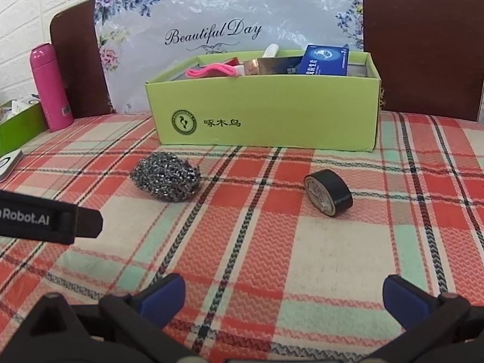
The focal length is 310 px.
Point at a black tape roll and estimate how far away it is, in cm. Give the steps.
Position in the image: (328, 193)
Endpoints: (317, 171), (339, 214)
Size in the image = √((339 − 317)² + (214 − 171)²) = 48 px
Actual size ≈ 4.2 cm
Distance from the camera = focal length × actual size / size in the image = 310 × 4.2 / 48 = 27.1 cm
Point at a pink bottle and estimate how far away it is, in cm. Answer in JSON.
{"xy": [45, 67], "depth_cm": 45.6}
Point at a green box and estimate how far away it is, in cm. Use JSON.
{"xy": [287, 111], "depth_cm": 33.4}
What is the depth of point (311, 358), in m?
0.160
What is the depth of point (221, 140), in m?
0.374
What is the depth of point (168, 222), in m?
0.263
